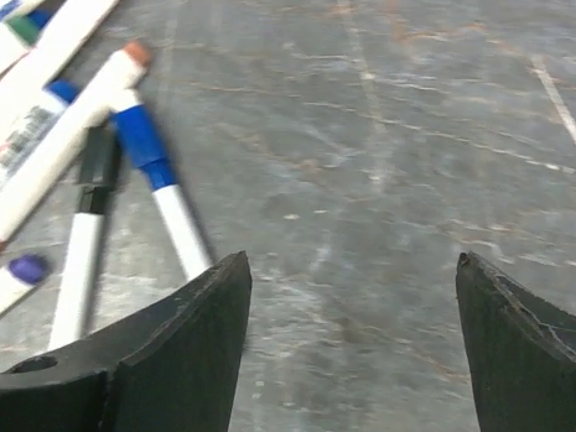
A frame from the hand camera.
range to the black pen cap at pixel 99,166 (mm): 204
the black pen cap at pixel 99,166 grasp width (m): 0.014
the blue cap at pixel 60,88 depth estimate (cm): 20.8
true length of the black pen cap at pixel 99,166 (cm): 3.5
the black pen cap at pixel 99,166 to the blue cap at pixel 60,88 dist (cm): 3.6
